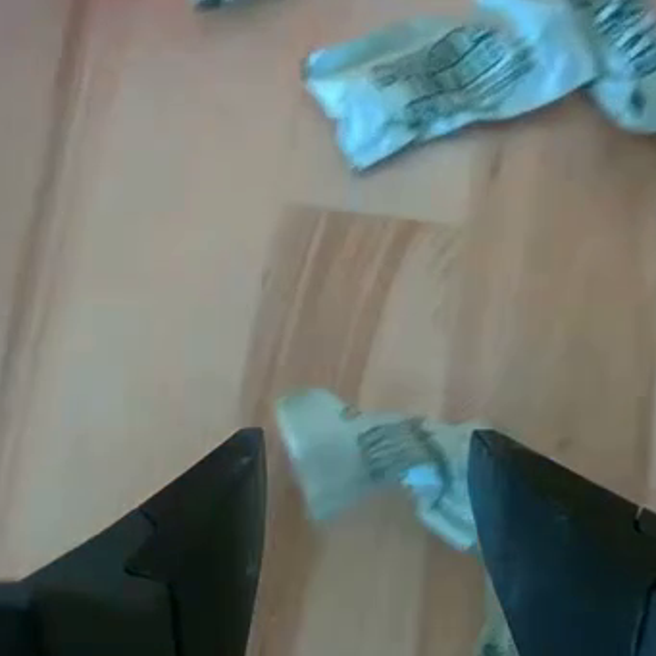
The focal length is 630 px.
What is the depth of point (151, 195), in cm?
14.5
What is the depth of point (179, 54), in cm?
15.0
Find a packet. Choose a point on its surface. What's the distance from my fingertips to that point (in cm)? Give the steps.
Where the fingertips would meet: at (371, 458), depth: about 11.0 cm
Packet: at (437, 74), depth: about 13.9 cm
Ahead = object depth - fingertip depth = 13.9 - 11.0 = 2.9 cm
Right of the fingertips: about 1.8 cm
Down from the fingertips: about -8.1 cm
Total distance = sqrt(ahead^2 + right^2 + down^2) = sqrt(2.9^2 + 1.8^2 + (-8.1)^2) = 8.8 cm
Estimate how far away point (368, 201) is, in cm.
14.1
